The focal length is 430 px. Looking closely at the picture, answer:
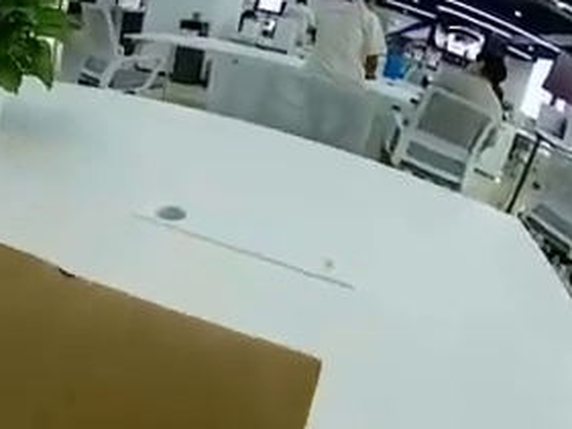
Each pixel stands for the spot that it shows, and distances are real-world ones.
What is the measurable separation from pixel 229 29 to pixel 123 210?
5342 millimetres

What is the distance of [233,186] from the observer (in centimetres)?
68.0

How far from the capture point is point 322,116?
8.974ft

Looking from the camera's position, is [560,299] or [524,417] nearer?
[524,417]

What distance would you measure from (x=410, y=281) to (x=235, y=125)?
64.0 cm

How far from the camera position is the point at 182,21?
4.942 m

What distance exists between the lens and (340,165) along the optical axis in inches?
36.87

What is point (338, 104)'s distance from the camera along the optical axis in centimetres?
266.7

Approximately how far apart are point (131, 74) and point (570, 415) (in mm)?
2889

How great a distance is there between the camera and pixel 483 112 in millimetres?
2198

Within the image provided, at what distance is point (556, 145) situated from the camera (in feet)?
9.117

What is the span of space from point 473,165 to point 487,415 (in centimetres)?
226.6

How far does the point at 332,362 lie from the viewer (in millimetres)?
378

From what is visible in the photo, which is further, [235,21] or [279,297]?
[235,21]

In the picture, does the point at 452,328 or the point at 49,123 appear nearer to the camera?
the point at 452,328

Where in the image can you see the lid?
(5, 364)

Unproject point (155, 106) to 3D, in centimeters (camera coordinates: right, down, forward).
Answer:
(-32.5, -28.2, 104.2)

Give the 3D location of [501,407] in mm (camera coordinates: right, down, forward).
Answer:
(231, 189, 372)
